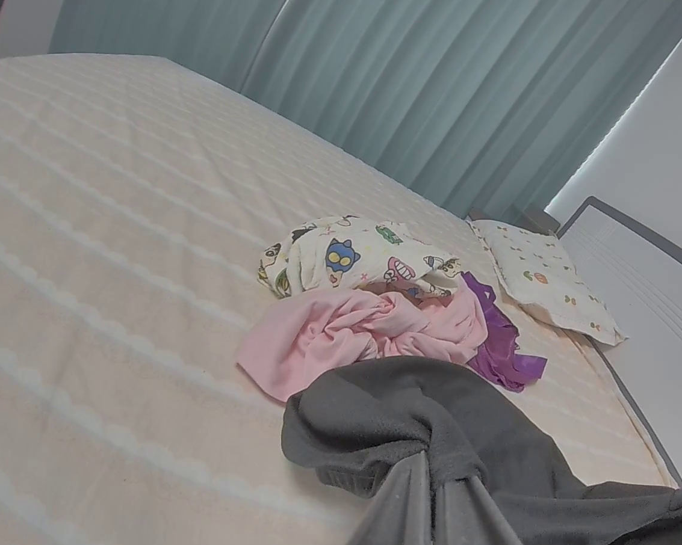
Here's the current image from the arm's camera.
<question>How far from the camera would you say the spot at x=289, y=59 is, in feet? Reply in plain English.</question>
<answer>From where the picture was taken, the spot at x=289, y=59 is about 4.6ft away.</answer>
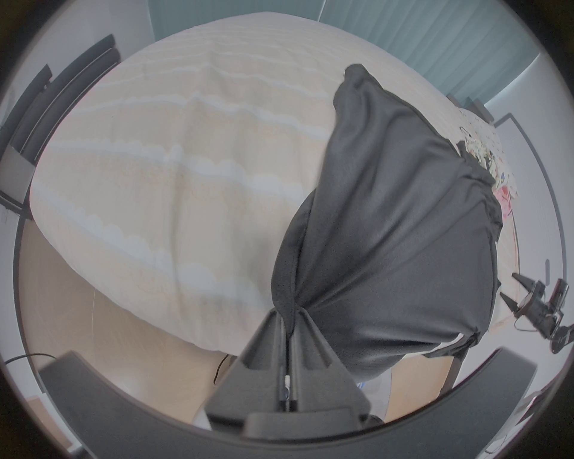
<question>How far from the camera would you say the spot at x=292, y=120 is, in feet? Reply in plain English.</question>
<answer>From where the picture was taken, the spot at x=292, y=120 is about 0.4ft away.</answer>
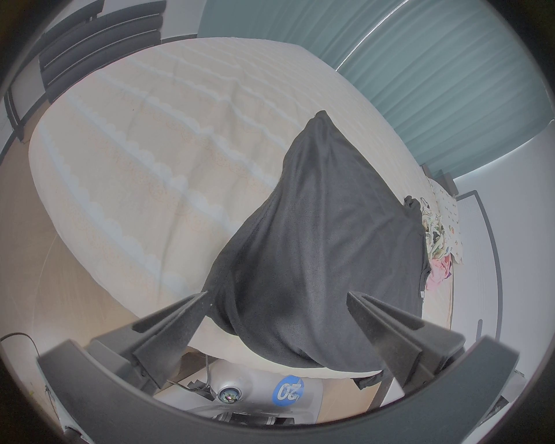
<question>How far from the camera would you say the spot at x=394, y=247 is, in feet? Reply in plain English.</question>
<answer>From where the picture was taken, the spot at x=394, y=247 is about 0.9ft away.</answer>
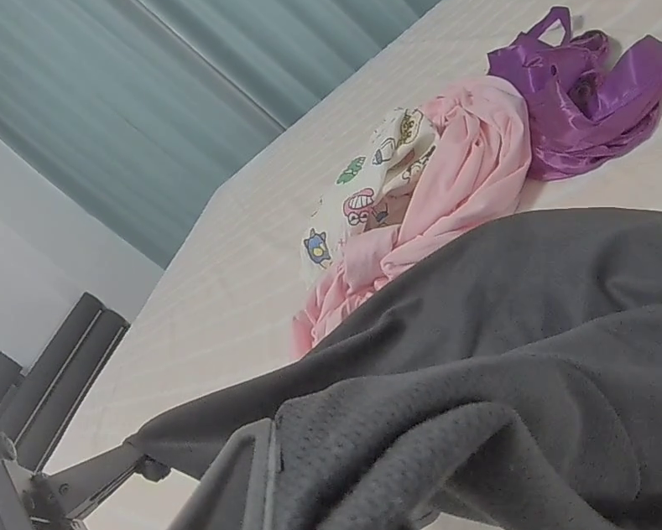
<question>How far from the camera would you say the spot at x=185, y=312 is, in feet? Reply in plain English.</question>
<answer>From where the picture was taken, the spot at x=185, y=312 is about 3.3ft away.</answer>
